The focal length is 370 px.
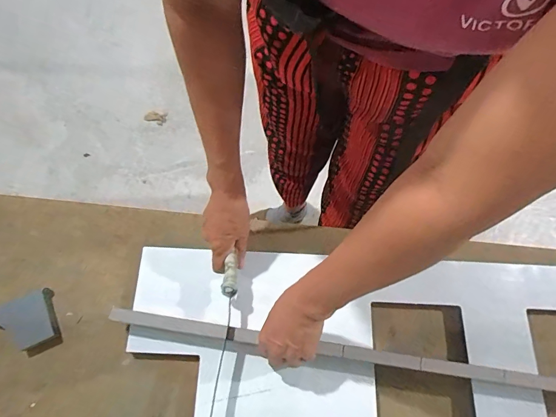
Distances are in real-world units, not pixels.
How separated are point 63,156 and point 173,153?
1.246 feet

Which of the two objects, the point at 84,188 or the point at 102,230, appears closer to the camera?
the point at 102,230

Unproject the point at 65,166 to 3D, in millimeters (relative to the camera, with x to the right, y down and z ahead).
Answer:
(-728, -142, 1238)

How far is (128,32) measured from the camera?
1459mm

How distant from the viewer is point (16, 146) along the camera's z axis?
4.136 ft

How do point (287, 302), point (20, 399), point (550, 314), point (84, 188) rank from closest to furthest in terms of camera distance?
point (287, 302), point (20, 399), point (550, 314), point (84, 188)

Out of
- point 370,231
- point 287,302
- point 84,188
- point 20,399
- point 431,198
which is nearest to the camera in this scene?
point 431,198

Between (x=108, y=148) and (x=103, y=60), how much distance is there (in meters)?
0.411

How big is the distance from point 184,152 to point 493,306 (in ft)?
3.366

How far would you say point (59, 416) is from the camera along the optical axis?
1.553 feet

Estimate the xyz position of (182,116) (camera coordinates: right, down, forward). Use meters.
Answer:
(-0.343, -0.328, 1.304)

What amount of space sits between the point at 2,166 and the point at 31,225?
89.5 centimetres

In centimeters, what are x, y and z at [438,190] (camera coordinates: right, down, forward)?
(9.7, -1.1, 22.5)

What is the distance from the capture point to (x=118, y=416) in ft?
1.582

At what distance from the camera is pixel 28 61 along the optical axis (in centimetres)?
142.1

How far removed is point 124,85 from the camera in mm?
1357

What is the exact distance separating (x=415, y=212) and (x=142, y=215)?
0.447 m

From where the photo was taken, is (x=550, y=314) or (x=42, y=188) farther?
(x=42, y=188)

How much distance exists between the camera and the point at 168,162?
4.129 ft

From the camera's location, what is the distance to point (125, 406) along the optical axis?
48.8cm

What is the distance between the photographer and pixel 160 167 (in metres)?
1.248

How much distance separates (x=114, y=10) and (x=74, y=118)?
560 millimetres

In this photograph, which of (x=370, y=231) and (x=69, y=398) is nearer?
(x=370, y=231)
